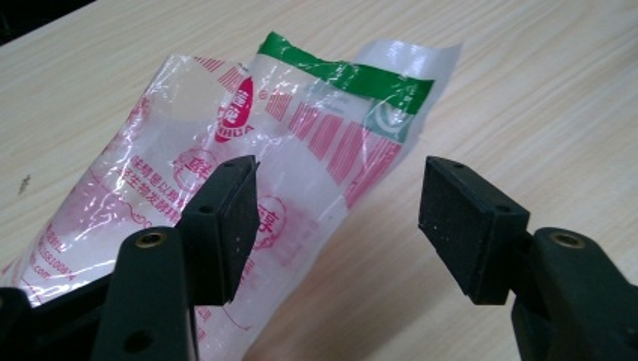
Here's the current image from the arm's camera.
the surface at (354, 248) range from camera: 15.8 cm.
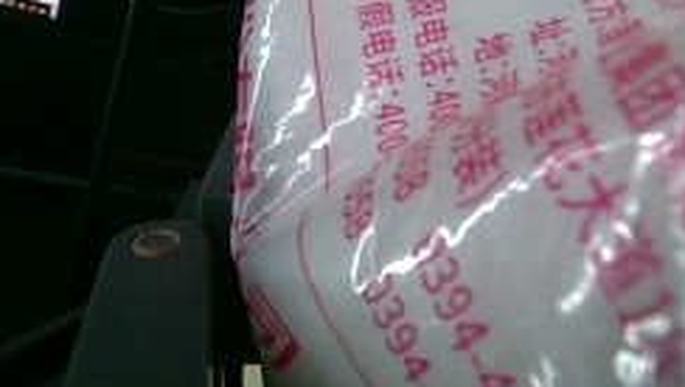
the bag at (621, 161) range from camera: 5.8 cm.
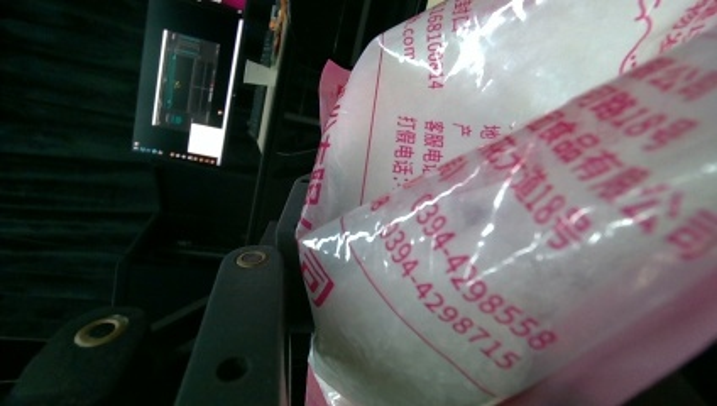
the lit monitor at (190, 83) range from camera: 150.8 cm.
